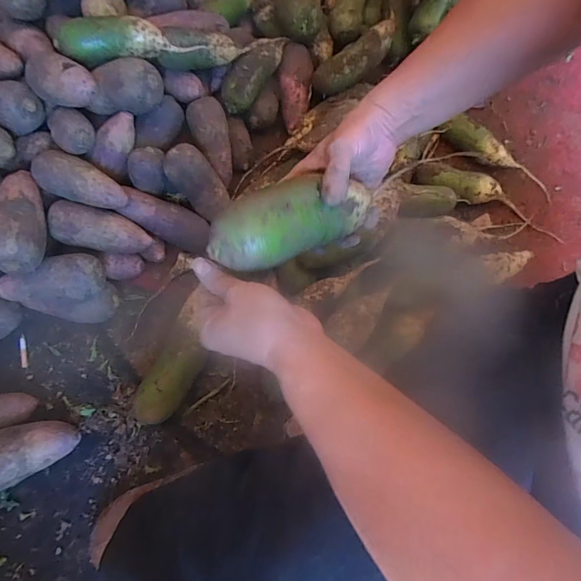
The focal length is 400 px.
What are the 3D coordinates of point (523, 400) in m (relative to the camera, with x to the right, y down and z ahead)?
(0.351, 0.166, 0.608)

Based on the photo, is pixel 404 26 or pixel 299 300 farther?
pixel 404 26

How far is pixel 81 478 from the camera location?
0.63 metres

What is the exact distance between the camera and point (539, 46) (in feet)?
0.99

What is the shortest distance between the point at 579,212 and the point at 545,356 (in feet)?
1.05

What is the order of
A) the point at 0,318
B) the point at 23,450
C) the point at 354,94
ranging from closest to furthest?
the point at 23,450
the point at 0,318
the point at 354,94

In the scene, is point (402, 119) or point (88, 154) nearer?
point (402, 119)

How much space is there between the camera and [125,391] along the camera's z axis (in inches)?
26.41

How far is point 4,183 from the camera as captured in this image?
584mm

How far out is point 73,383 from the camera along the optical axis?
2.223 ft

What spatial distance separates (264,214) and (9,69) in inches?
24.37

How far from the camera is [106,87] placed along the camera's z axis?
0.62 metres

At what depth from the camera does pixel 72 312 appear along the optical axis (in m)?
0.67

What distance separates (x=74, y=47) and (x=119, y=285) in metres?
0.37

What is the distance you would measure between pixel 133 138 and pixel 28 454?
20.00 inches

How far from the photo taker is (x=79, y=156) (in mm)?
625

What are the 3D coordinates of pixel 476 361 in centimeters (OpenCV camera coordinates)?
(29.4, 11.2, 63.5)

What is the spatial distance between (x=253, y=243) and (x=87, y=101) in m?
0.47

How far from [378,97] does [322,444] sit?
0.952ft

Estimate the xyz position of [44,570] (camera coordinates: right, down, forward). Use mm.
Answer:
(-362, 412, 593)

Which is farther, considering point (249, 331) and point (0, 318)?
point (0, 318)

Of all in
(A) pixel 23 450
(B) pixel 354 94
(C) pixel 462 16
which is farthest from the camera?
(B) pixel 354 94

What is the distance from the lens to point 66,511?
616 millimetres
